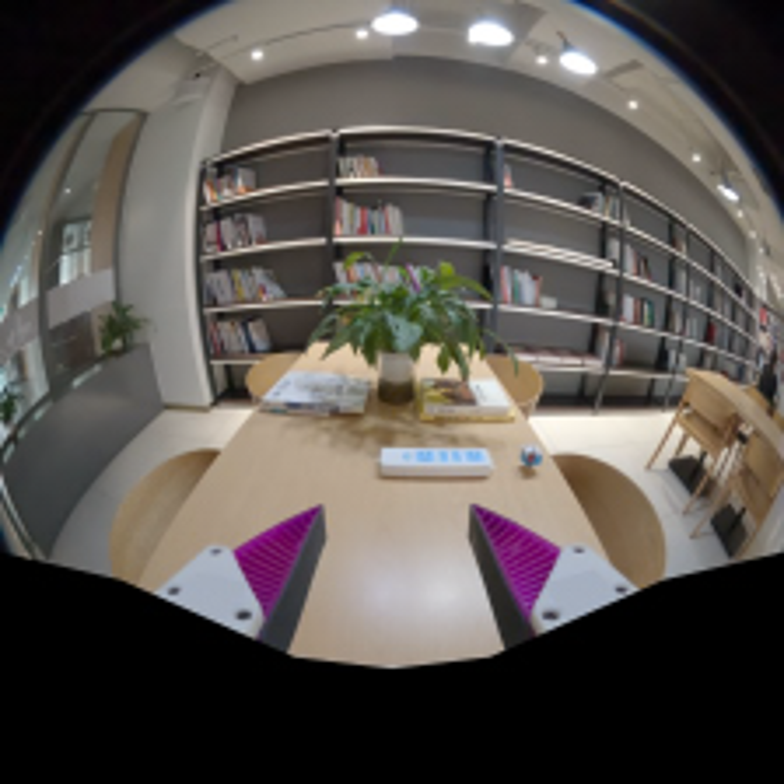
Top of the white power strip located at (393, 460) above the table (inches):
1.3
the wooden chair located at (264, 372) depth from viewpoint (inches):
41.1
